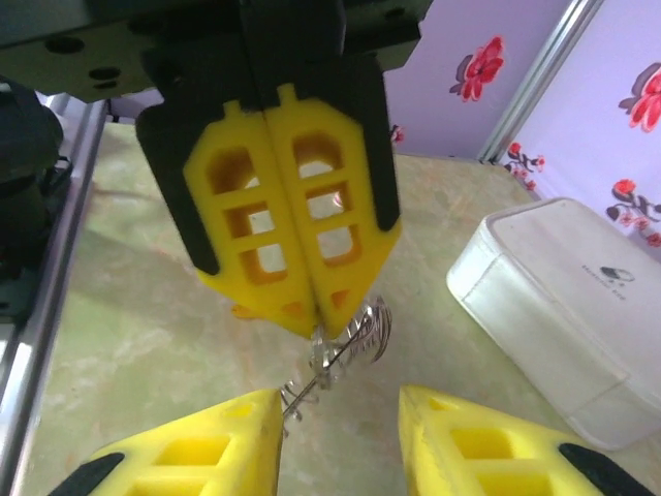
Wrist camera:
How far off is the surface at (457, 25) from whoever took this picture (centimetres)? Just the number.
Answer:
66.3
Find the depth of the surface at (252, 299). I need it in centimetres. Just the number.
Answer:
10.1
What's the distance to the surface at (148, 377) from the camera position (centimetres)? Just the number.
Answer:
31.9
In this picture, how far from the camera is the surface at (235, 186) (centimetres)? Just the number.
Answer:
10.0
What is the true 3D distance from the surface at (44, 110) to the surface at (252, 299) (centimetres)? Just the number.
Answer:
31.3
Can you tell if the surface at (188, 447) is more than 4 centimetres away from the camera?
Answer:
yes
